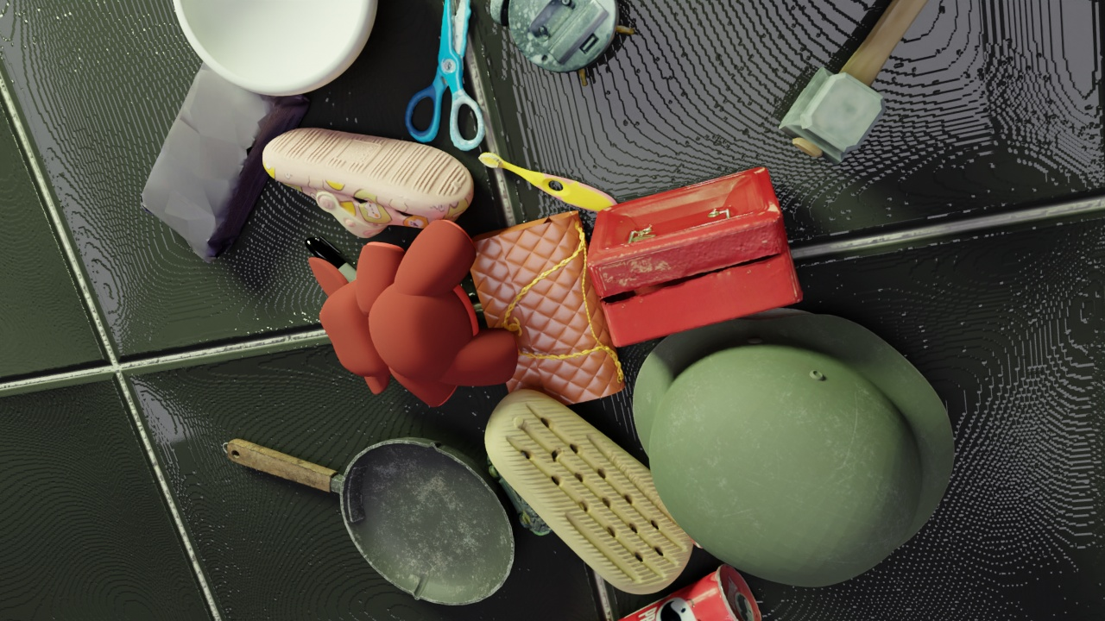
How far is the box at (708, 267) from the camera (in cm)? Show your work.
Edge pixels: (591, 281), (786, 231)
Physical span ≈ 16.7 cm
Span in pixels = √((786 − 591)² + (281 − 231)²) = 201 px
Focal length ≈ 790 px
Distance = focal length × physical span ÷ span in pixels = 790 × 16.7 ÷ 201 = 65.6 cm
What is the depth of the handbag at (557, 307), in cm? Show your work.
Edge pixels: (521, 223), (570, 403)
Physical span ≈ 17.4 cm
Span in pixels = √((570 − 521)² + (403 − 223)²) = 187 px
Distance = focal length × physical span ÷ span in pixels = 790 × 17.4 ÷ 187 = 73.5 cm
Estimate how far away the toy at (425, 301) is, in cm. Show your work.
Edge pixels: (377, 242), (437, 407)
Physical span ≈ 16.0 cm
Span in pixels = √((437 − 377)² + (407 − 242)²) = 176 px
Distance = focal length × physical span ÷ span in pixels = 790 × 16.0 ÷ 176 = 71.8 cm
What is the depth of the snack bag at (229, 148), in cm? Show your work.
Edge pixels: (296, 95), (205, 261)
Physical span ≈ 18.1 cm
Span in pixels = √((296 − 205)² + (261 − 95)²) = 189 px
Distance = focal length × physical span ÷ span in pixels = 790 × 18.1 ÷ 189 = 75.7 cm
